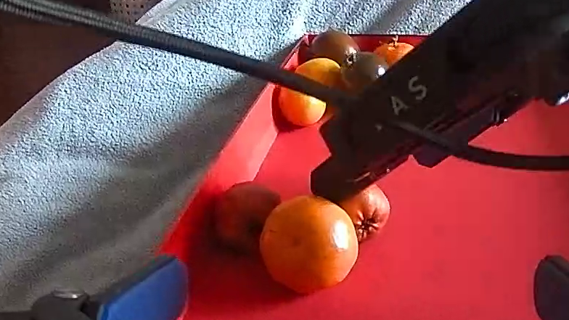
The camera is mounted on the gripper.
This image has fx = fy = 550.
> For the red tray at (434,318) and the dark brown-green round fruit at (333,43), whose distance to the camera is larger? Answer in JSON.
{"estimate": "dark brown-green round fruit"}
> Planning a pinch grasp on the orange fruit at (309,247): how wide is it in centimetres? Answer in JSON.
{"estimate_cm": 4.1}
> The red tray at (434,318) to the dark brown-green round fruit at (333,43), how far in centimetres? Answer in JSON.
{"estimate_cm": 25.4}
